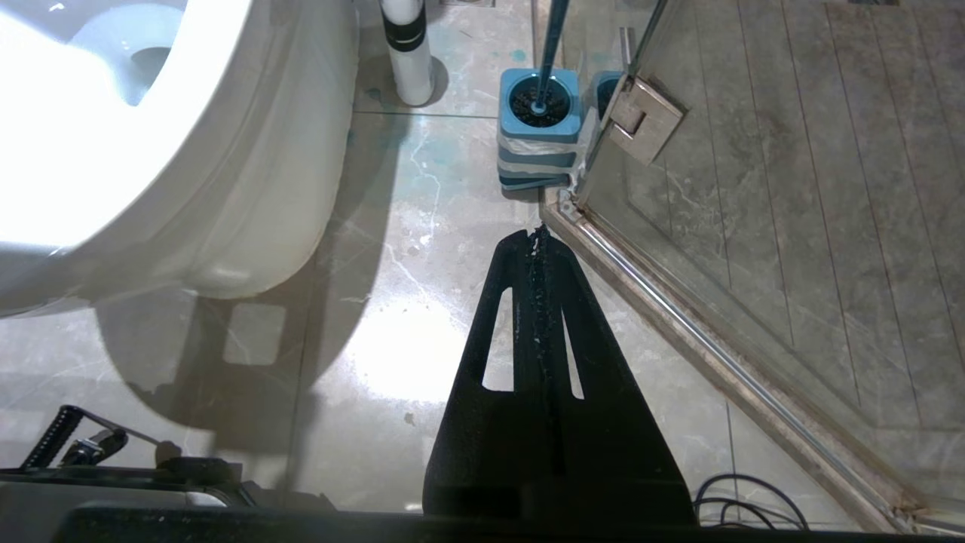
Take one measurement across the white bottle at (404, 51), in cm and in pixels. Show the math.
Actual size ≈ 5.5 cm
Opposite edges: (389, 54), (429, 48)
Size in pixels = √((429 − 389)² + (54 − 48)²) = 40 px
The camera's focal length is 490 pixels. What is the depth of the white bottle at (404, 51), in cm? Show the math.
Depth = focal length × actual size / size in pixels = 490 × 5.5 / 40 = 67.4 cm
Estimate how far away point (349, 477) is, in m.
0.62
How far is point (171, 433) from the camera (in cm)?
63.2
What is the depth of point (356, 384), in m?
0.65
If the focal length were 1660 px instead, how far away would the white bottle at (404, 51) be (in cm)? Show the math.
Depth = focal length × actual size / size in pixels = 1660 × 5.5 / 40 = 228.2 cm
